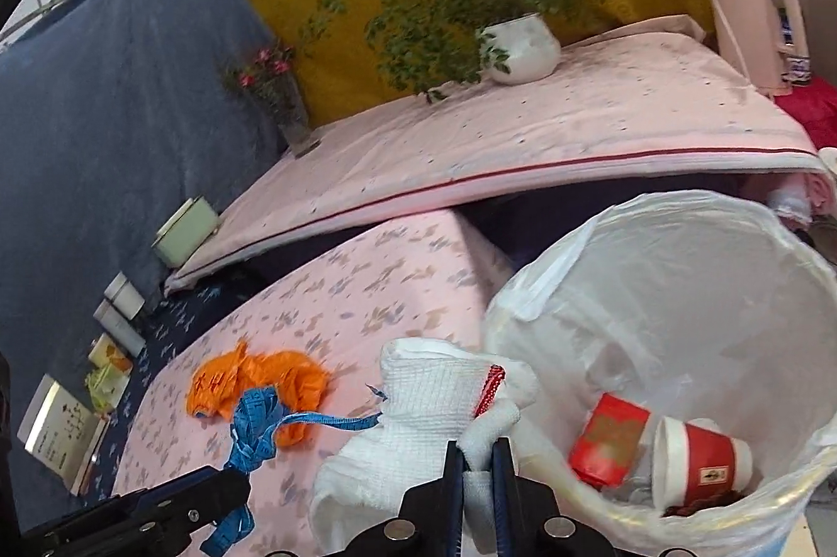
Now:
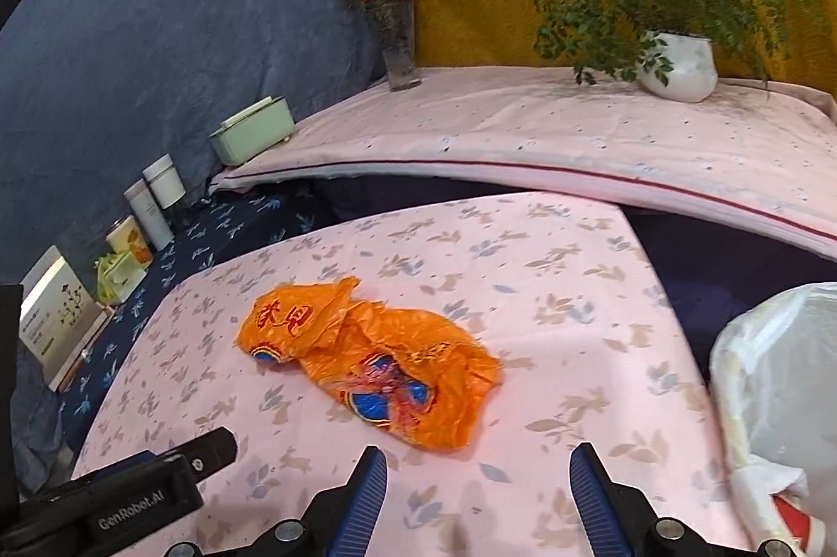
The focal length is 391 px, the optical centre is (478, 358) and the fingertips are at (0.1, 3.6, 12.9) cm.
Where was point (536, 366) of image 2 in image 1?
[358, 369]
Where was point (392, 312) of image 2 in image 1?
[270, 358]
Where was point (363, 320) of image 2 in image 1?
[249, 370]
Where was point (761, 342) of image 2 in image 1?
[543, 286]
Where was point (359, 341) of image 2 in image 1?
[252, 385]
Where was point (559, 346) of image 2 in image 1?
[375, 347]
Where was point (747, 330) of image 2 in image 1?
[519, 280]
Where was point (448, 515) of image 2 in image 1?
[300, 491]
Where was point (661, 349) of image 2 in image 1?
[450, 324]
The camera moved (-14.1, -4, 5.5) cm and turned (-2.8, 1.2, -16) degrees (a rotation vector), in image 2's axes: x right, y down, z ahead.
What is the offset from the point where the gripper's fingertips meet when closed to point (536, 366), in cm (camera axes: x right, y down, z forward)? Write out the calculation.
In image 1: (358, 369)
Lens distortion: small
Corrected for the turn = (358, 369) rotated by (2.8, -1.2, 16) degrees = (353, 315)
Parallax in x = 353 - 536 = -183 px
Pixels from centre = 353 - 478 = -125 px
Depth = (focal length * move right - pixels from centre * move ahead) / parallax = (391 * (-14.1) - (-125) * 5.5) / (-183) = (-5513.1 - (-687.5)) / (-183) = -4825.6 / (-183) = 26.4 cm
Right of the camera = (x - centre x) * depth / focal length = (536 - 478) * 26.4 / 391 = 3.9 cm
Down from the camera = (y - centre y) * depth / focal length = (366 - 358) * 26.4 / 391 = 0.5 cm
Offset = (right, down, depth) - fingertips = (3.9, 0.5, 26.4) - (0.1, 3.6, 12.9) = (3.8, -3.1, 13.5) cm
Would closing now pinch that exact spot? no
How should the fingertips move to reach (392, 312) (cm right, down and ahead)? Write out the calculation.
In image 1: (270, 358)
Lens distortion: too large to triangulate
Depth by eye ≈ 28.9 cm
Right of the camera ≈ -6.5 cm
Down from the camera ≈ -3.5 cm
Offset = (right, down, depth) - fingertips = (-6.5, -3.5, 28.9) - (0.1, 3.6, 12.9) = (-6.6, -7.1, 16.0) cm
Would closing now pinch that exact spot? no
